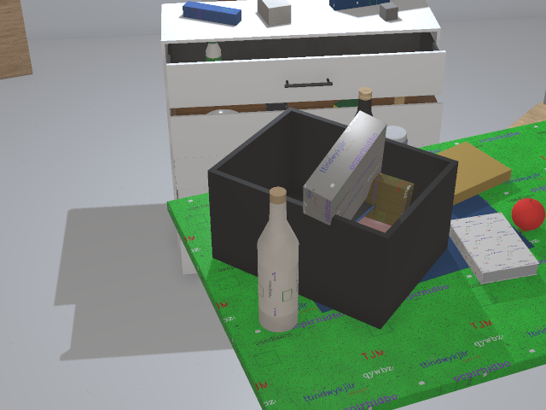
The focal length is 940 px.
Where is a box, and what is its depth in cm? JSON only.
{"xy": [346, 171], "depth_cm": 169.0}
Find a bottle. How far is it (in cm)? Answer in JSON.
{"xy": [278, 268], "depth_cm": 169.8}
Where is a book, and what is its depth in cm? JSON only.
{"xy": [492, 248], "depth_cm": 194.6}
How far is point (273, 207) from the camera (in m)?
1.651
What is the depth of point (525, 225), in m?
2.013
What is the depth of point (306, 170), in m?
2.097
